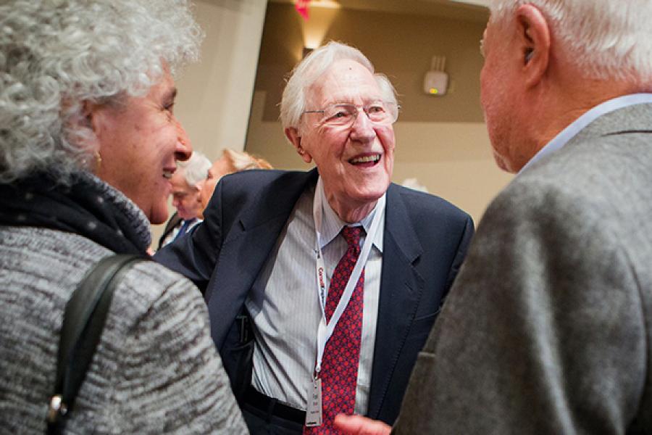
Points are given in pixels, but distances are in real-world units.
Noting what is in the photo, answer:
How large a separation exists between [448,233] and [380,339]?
46 centimetres

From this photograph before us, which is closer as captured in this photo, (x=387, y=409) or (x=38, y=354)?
(x=38, y=354)

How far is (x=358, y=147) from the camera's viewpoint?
91.2 inches

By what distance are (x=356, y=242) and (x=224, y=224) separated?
0.52 metres

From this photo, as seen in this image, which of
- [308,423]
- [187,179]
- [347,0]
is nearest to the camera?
[308,423]

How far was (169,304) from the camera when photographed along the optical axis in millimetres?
1007

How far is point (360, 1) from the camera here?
6.84 meters

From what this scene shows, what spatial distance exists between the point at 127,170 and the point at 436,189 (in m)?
6.00

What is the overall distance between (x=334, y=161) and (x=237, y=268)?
518 mm

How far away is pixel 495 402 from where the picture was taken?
79 centimetres

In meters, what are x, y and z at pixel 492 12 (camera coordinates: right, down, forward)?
(0.31, -0.38, 1.18)

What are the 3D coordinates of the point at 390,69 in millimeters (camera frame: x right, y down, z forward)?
(727, -1653, 7098)

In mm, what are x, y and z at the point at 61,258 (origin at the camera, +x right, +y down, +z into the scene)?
(-421, 65, 1007)

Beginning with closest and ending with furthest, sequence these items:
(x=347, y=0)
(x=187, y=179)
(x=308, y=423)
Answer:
(x=308, y=423), (x=187, y=179), (x=347, y=0)

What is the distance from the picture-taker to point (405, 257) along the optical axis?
2.11 m

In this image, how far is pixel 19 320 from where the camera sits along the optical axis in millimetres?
973

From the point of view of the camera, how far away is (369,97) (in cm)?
238

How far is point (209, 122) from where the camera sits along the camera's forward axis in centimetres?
581

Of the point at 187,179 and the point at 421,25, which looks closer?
the point at 187,179

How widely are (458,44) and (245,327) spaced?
555 cm

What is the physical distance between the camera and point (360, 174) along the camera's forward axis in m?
2.21

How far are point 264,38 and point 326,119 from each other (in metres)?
5.23

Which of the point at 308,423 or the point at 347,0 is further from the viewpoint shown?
the point at 347,0
